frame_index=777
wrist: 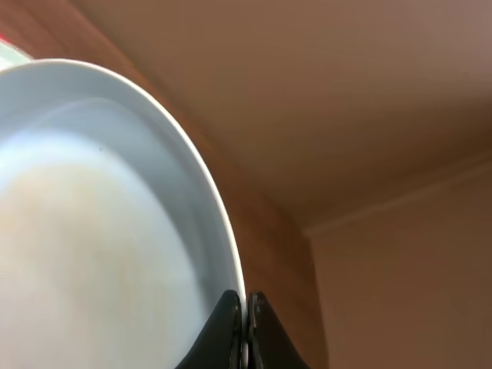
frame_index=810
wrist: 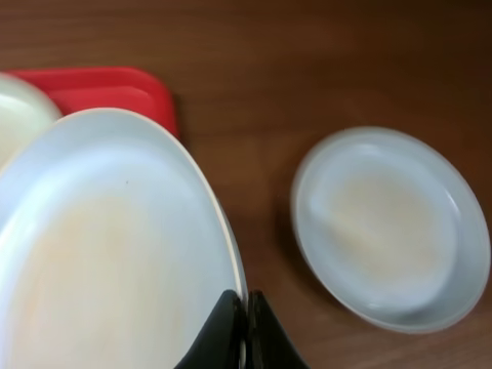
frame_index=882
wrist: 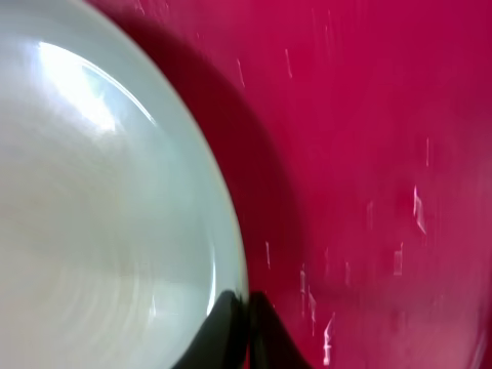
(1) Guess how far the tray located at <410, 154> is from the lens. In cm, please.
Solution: approx. 9.6cm
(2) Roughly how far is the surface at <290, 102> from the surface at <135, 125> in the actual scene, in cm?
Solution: approx. 4.9cm
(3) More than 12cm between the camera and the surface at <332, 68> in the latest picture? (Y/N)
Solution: N
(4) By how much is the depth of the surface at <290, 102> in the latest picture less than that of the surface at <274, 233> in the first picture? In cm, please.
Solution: 64.2cm
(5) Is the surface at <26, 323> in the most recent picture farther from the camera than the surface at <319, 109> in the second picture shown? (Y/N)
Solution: N
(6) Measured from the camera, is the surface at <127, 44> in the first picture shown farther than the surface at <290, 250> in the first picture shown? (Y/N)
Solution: N
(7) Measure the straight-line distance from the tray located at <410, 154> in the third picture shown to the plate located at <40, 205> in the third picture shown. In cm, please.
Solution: approx. 12.4cm
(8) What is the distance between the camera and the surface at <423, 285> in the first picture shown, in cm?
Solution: approx. 66.9cm
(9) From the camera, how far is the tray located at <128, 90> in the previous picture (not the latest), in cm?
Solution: approx. 32.7cm
